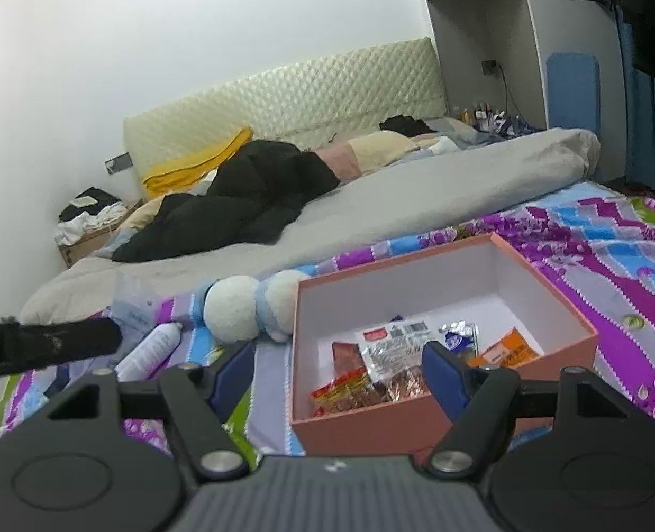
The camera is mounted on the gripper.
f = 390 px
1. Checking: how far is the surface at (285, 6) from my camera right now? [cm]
182.6 centimeters.
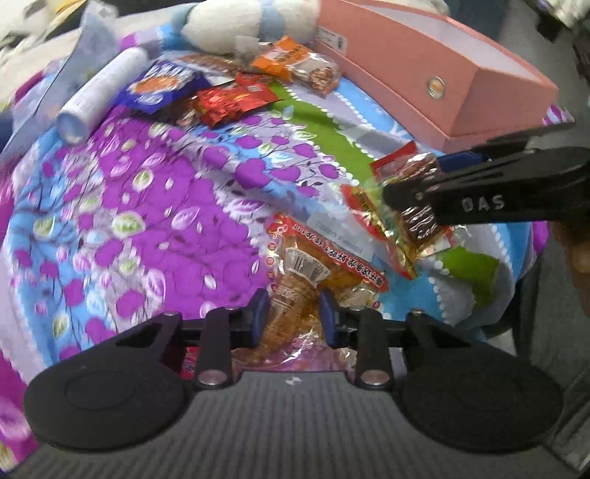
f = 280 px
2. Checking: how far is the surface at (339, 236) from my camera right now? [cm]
17.8 centimeters.
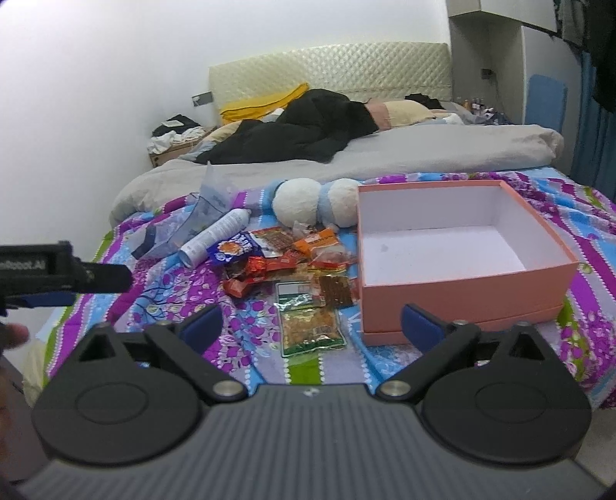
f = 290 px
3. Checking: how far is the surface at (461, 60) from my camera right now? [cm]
169.1 centimeters.
